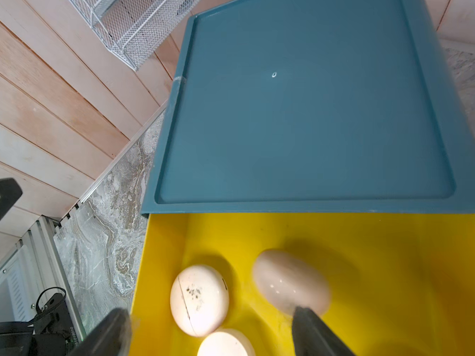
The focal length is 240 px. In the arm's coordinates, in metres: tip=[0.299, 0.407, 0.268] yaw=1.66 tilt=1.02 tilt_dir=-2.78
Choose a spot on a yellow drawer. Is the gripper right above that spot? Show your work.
Yellow drawer: at (414, 312)
Where the gripper would land: (267, 323)
Gap right in the picture: about 0.091 m
Gap up in the picture: about 0.006 m
Picture right, in the arm's axes = (cos(yaw), sin(yaw)) = (cos(1.66), sin(1.66)) = (-0.089, 0.996)
Picture up, in the arm's axes = (-sin(yaw), cos(yaw)) = (-0.996, -0.089)
Move = gap right * picture right + gap up * picture up = 0.091 * (-0.089, 0.996) + 0.006 * (-0.996, -0.089) = (-0.014, 0.090) m
Target = tip + move = (0.299, 0.407) + (-0.014, 0.090) = (0.285, 0.497) m
Distance to move = sqrt((-0.014)^2 + 0.090^2) = 0.091 m
Lined up (within 0.02 m)? 0.091 >= 0.02, so no
